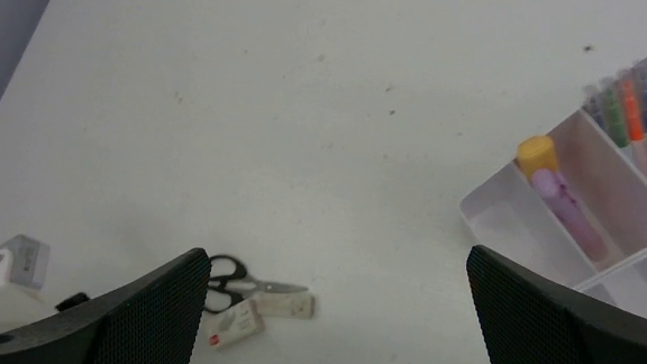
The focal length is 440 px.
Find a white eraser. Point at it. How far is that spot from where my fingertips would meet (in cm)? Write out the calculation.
Where the fingertips would meet: at (338, 245), depth ≈ 14.9 cm
White eraser: at (239, 322), depth ≈ 41.5 cm
Forward = object depth - fingertip depth = 41.5 - 14.9 = 26.6 cm
Right of the fingertips ≈ -9.5 cm
Down from the fingertips ≈ 10.5 cm
Distance = √(forward² + right² + down²) = √(26.6² + (-9.5)² + 10.5²) = 30.1 cm
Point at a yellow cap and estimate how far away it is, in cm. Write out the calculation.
Location: (537, 151)
Opposite edges: (530, 137), (540, 167)
Apparent size = √((540 - 530)² + (167 - 137)²) = 32 px
Real size ≈ 2.1 cm
Depth = focal length × real size / apparent size = 440 × 2.1 / 32 = 28.9 cm
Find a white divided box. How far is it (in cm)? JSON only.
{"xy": [644, 278], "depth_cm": 33.8}
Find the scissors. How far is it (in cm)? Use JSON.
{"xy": [239, 278], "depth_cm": 44.1}
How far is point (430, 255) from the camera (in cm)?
39.8
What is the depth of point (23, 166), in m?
0.57
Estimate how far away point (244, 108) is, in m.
0.50
